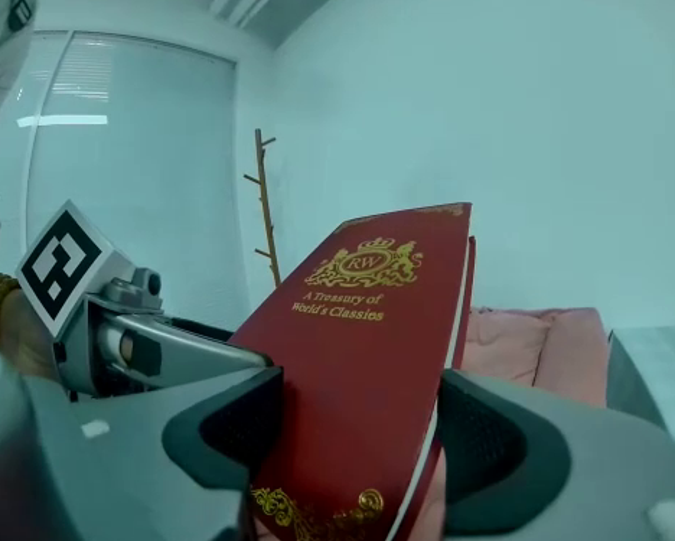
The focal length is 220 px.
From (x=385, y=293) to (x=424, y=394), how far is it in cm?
5.7

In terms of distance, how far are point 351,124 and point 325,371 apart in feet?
3.42

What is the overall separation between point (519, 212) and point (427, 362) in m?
0.70

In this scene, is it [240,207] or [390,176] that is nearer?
[390,176]

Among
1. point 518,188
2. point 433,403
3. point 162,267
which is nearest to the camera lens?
point 433,403

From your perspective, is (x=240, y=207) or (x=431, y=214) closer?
(x=431, y=214)

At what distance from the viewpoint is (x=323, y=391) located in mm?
91

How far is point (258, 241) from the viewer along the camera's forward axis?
128.4 cm

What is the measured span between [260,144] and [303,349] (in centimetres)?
118.6

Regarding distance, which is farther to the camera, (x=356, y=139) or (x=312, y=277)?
(x=356, y=139)

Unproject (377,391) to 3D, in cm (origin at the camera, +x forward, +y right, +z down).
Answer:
(8.2, 1.6, 5.0)

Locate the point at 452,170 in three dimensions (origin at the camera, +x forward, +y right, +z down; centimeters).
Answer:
(63.0, 38.0, -33.8)

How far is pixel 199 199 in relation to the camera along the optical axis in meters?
1.04

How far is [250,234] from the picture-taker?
1243 millimetres

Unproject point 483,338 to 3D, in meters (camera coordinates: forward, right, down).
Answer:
(0.452, 0.357, 0.170)

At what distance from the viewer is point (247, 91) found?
111.0 centimetres

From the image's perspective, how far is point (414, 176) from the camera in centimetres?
72.4

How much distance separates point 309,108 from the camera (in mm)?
1022

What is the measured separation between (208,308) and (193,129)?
97.1 cm

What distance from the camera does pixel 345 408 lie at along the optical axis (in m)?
0.08

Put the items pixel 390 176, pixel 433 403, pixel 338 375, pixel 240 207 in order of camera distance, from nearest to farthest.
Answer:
pixel 433 403 → pixel 338 375 → pixel 390 176 → pixel 240 207

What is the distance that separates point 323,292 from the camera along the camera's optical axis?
13.7 cm

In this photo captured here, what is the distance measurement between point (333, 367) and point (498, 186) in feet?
2.40
